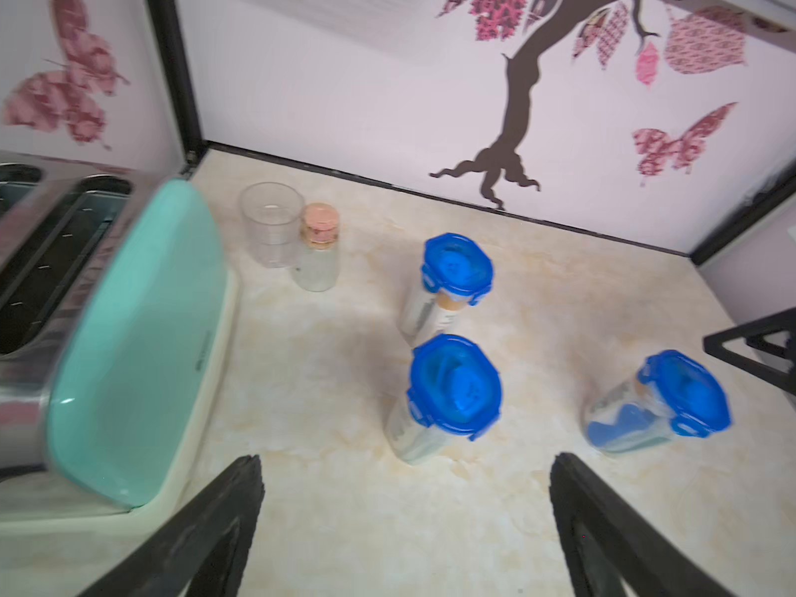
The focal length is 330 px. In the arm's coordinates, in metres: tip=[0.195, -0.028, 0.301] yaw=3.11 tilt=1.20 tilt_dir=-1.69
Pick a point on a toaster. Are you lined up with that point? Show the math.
Toaster: pixel (78, 280)
Where the gripper would land if lowered vertically: (334, 560)
Error right in the picture ~ -0.191 m
Error up in the picture ~ 0.117 m
Picture right, in the arm's axes = (cos(yaw), sin(yaw)) = (cos(3.11), sin(3.11)) = (-1.000, 0.032)
Picture up, in the arm's axes = (-sin(yaw), cos(yaw)) = (-0.032, -1.000)
Move = error right * picture right + error up * picture up = -0.191 * (-1.000, 0.032) + 0.117 * (-0.032, -1.000) = (0.187, -0.123) m
Target = tip + move = (0.195, -0.028) + (0.187, -0.123) = (0.382, -0.151) m
Length of the move = sqrt(0.187**2 + (-0.123)**2) = 0.224 m
Lined up (within 0.02 m)? 0.224 >= 0.02, so no
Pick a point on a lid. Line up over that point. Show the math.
Lid: pixel (456, 386)
Where the gripper would land if lowered vertically: (334, 560)
Error right in the picture ~ 0.082 m
Error up in the picture ~ 0.105 m
Picture right, in the arm's axes = (cos(yaw), sin(yaw)) = (cos(3.11), sin(3.11)) = (-1.000, 0.032)
Picture up, in the arm's axes = (-sin(yaw), cos(yaw)) = (-0.032, -1.000)
Move = error right * picture right + error up * picture up = 0.082 * (-1.000, 0.032) + 0.105 * (-0.032, -1.000) = (-0.085, -0.102) m
Target = tip + move = (0.195, -0.028) + (-0.085, -0.102) = (0.110, -0.130) m
Length of the move = sqrt((-0.085)**2 + (-0.102)**2) = 0.133 m
Lined up before the move (within 0.02 m)? 0.133 >= 0.02, so no
